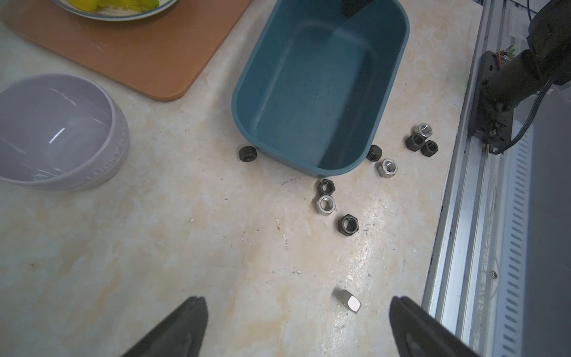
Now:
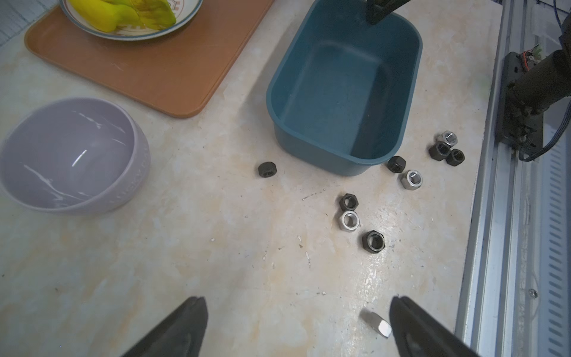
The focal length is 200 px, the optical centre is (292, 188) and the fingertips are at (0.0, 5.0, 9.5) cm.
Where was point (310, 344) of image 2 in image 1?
[284, 319]
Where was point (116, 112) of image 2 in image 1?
[96, 92]
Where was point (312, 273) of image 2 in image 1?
[288, 253]
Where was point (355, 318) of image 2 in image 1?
[328, 296]
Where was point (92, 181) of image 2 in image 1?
[70, 158]
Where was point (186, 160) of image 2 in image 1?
[167, 143]
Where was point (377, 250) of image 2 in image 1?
[351, 232]
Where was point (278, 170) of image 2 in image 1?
[258, 155]
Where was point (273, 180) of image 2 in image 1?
[253, 164]
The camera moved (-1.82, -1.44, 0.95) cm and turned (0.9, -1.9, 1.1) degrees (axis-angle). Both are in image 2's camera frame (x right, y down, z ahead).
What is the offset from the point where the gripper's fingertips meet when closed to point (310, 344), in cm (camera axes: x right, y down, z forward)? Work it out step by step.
Same point in image 1: (284, 319)
Lens distortion: small
Corrected for the turn = (284, 319) rotated by (-0.9, 1.9, -1.1) degrees = (293, 324)
Disparity in y = 324 - 344 = -20 px
Pixels from centre = 324 - 188 = 136 px
Depth = (focal length × move down - pixels from centre × move ahead) / disparity = (200 × (-1.44) - 136 × 0.95) / (-20) = (-288 - 129.2) / (-20) = -417.2 / (-20) = 20.9 cm
Right of the camera ≈ 1.8 cm
Down from the camera ≈ 15.1 cm
Offset = (right, down, depth) - fingertips = (1.8, 15.1, 20.9) - (0.0, 5.0, 9.5) = (1.8, 10.1, 11.4) cm
Is that point where the fingertips would close? no
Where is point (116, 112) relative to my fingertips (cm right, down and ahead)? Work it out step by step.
Same point in image 1: (96, 92)
Lens distortion: small, but non-square pixels can throw off triangulation
Estimated depth ≈ 20.4 cm
Right of the camera ≈ -17.9 cm
Down from the camera ≈ -7.3 cm
Offset = (right, down, depth) - fingertips = (-17.9, -7.3, 20.4) - (0.0, 5.0, 9.5) = (-17.9, -12.3, 10.9) cm
Is that point where the fingertips would close? no
